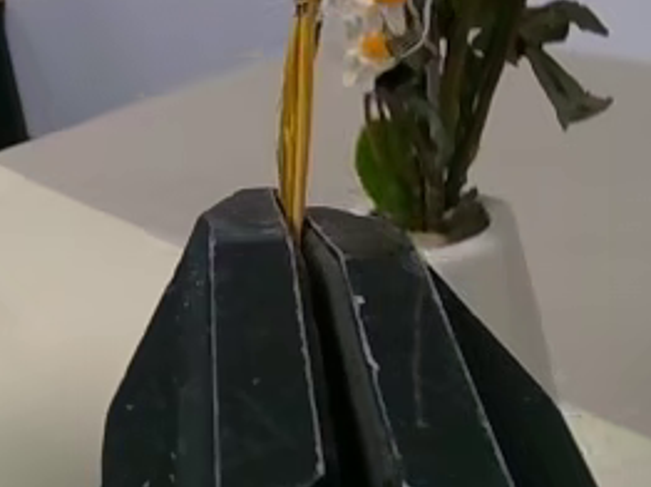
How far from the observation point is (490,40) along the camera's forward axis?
233 millimetres

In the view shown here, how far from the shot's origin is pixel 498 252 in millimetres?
235

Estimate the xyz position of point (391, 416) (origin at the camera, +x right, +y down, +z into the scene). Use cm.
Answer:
(0.4, 1.1, 6.6)

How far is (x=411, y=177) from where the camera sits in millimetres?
235

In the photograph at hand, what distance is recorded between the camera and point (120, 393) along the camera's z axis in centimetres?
6.9

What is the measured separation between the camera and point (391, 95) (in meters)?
0.222

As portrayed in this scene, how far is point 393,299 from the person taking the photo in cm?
7.5

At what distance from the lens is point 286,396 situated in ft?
0.217

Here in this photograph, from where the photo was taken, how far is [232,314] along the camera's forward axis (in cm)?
7.2

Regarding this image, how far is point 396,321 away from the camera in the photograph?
0.073 m
